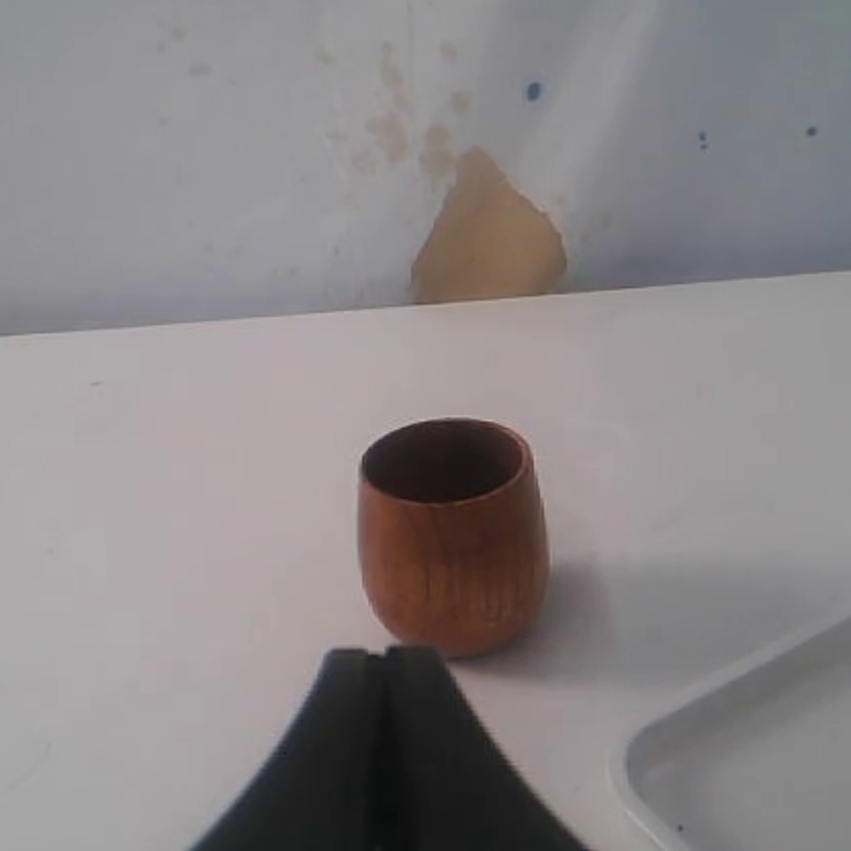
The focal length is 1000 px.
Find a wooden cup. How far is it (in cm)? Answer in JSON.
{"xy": [451, 530], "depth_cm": 35.9}
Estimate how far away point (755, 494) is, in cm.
47.0
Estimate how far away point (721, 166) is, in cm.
66.7
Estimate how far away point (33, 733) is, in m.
0.393
